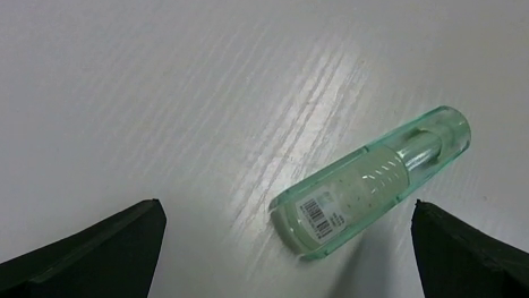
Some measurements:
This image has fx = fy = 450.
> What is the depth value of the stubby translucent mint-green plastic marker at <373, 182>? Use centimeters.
16.0 centimeters from the camera.
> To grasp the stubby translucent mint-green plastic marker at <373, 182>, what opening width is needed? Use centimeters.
About 2.5 centimeters across.
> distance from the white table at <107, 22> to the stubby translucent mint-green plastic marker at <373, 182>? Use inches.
They're about 4.5 inches apart.
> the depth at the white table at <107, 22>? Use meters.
That's 0.161 meters.
